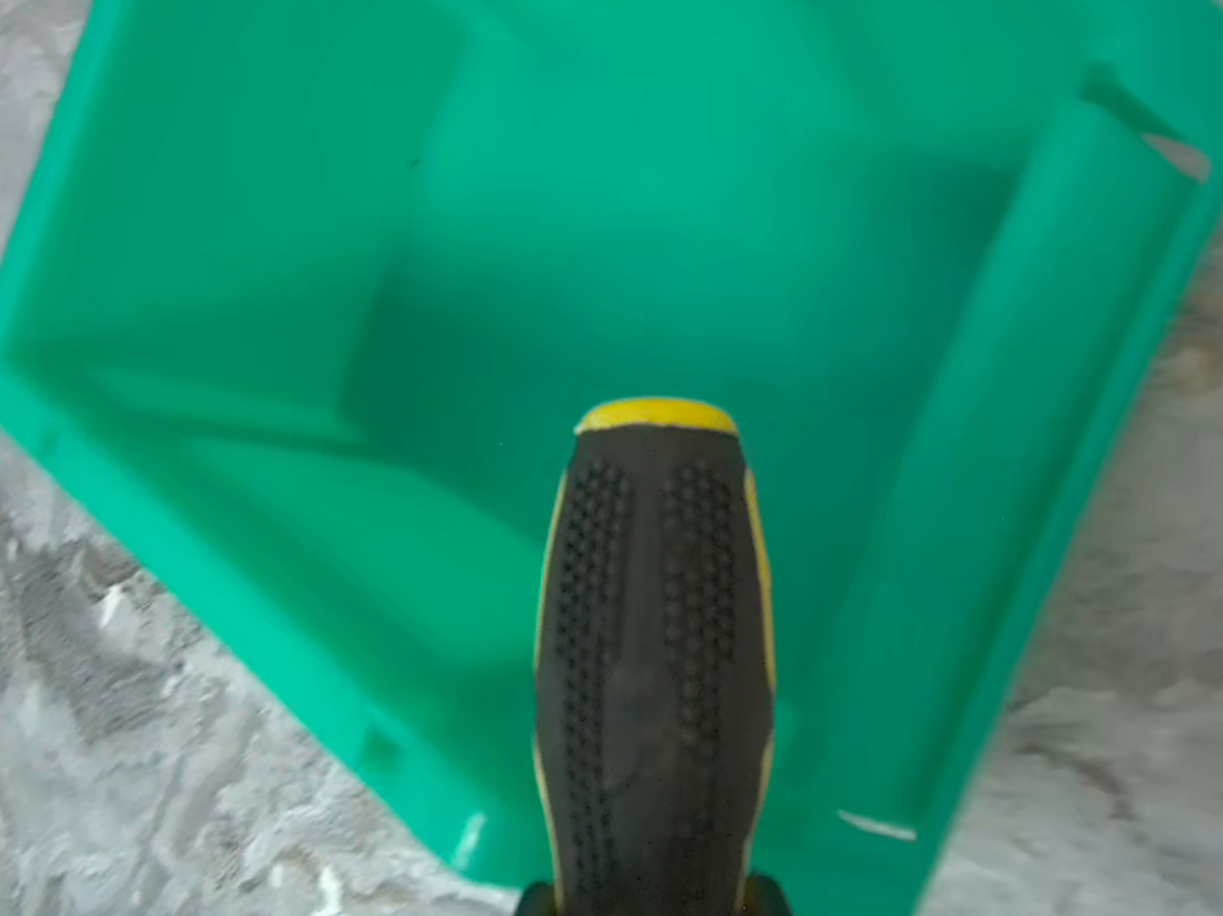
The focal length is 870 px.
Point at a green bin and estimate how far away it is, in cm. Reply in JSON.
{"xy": [614, 65], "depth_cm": 19.2}
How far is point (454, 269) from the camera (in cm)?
20.9
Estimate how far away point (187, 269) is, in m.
0.181
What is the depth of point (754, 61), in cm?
16.3
